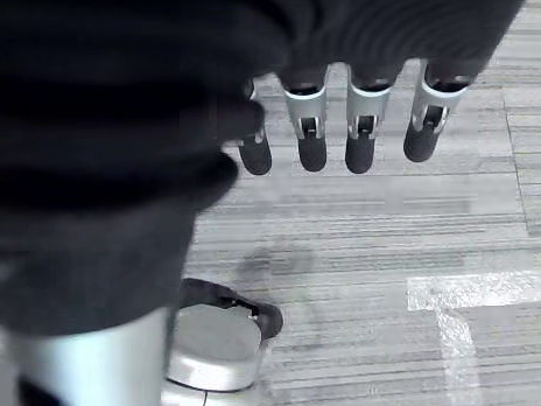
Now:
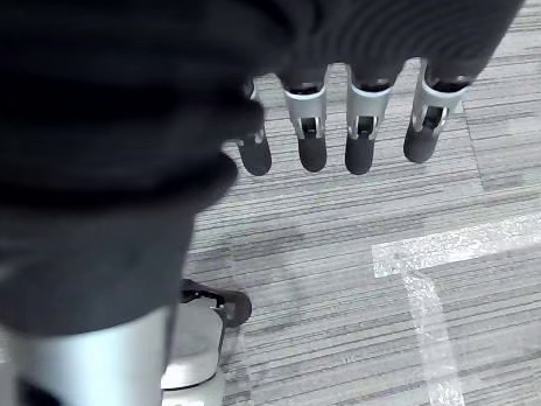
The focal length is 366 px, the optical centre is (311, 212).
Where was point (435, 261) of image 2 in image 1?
[472, 302]
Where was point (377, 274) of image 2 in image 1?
[410, 307]
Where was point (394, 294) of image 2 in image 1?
[426, 330]
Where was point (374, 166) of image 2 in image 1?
[417, 199]
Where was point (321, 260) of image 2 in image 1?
[355, 286]
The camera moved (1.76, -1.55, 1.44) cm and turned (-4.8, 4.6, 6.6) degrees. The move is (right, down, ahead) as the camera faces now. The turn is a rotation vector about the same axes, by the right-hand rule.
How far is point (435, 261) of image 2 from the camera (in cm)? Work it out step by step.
In image 1: (472, 302)
Lens distortion: small
With the camera's turn undone = (472, 302) rotated by (4.8, -4.6, -6.6) degrees = (443, 251)
Shift in y = 251 - 261 = -10 px
Pixels from centre = 251 - 212 = 39 px
Depth = (focal length · move down - pixels from centre · move ahead) / shift = (366 · (-1.55) - 39 · 1.44) / (-10) = (-567.3 - 56.16) / (-10) = -623.46 / (-10) = 62.3 cm
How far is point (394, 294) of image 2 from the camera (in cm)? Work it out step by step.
In image 1: (426, 330)
Lens distortion: small
With the camera's turn undone = (426, 330) rotated by (4.8, -4.6, -6.6) degrees = (403, 283)
Shift in y = 283 - 294 = -11 px
Pixels from centre = 283 - 212 = 71 px
Depth = (focal length · move down - pixels from centre · move ahead) / shift = (366 · (-1.55) - 71 · 1.44) / (-11) = (-567.3 - 102.24) / (-11) = -669.54 / (-11) = 60.9 cm
